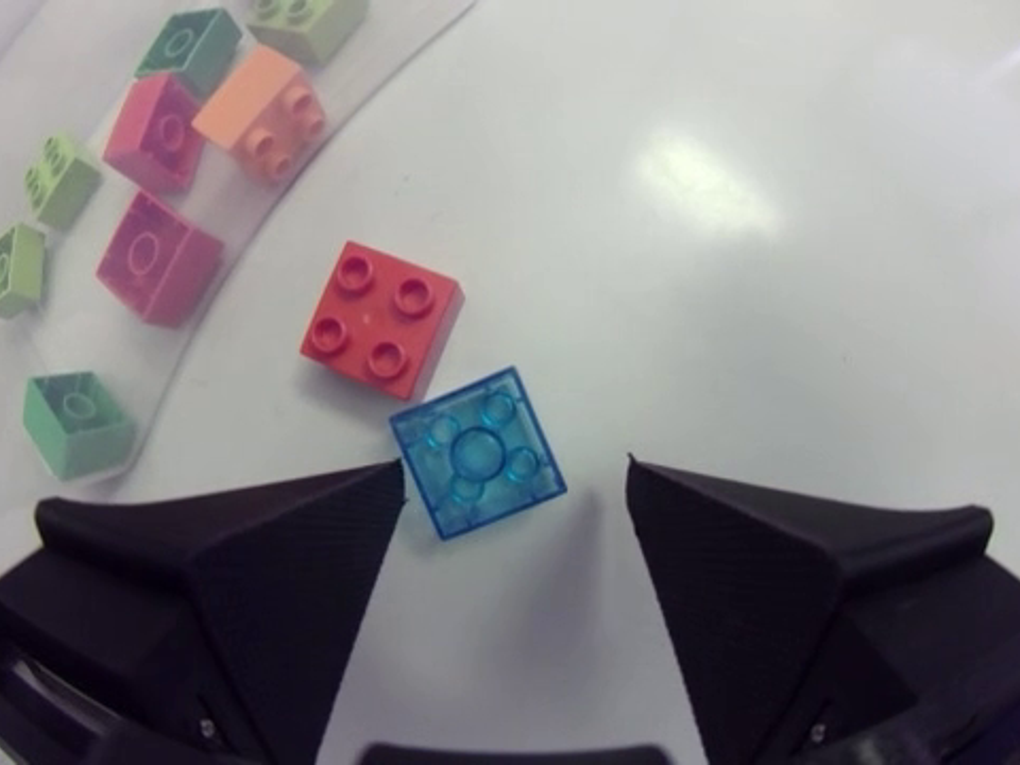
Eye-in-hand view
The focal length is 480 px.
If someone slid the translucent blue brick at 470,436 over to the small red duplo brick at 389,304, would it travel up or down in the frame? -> Up.
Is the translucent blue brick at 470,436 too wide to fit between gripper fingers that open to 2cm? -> Yes.
